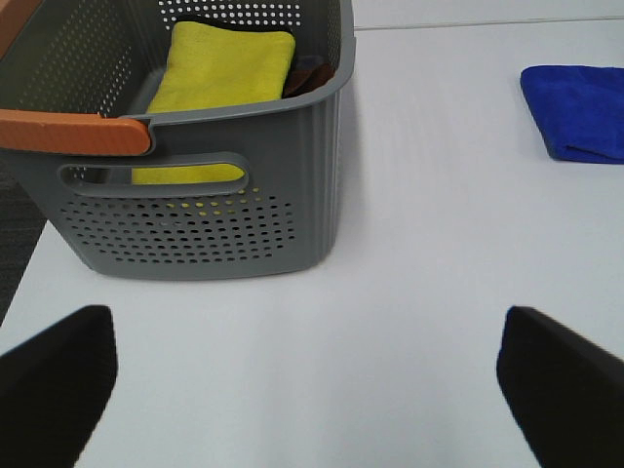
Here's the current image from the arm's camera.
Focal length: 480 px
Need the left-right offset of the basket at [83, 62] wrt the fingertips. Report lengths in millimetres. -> left 189
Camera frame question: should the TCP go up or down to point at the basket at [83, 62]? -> up
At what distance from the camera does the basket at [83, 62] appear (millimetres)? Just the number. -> 415
